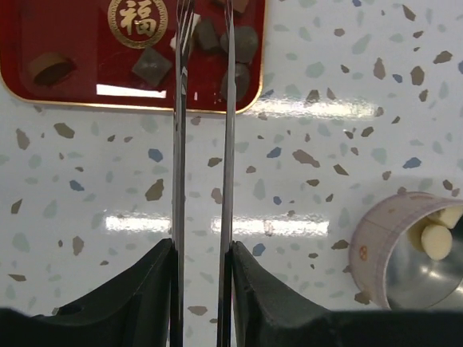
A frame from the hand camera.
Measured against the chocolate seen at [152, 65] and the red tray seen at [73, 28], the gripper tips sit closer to the chocolate.
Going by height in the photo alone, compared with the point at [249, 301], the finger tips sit higher.
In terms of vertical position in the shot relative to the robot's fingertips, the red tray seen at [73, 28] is further up.
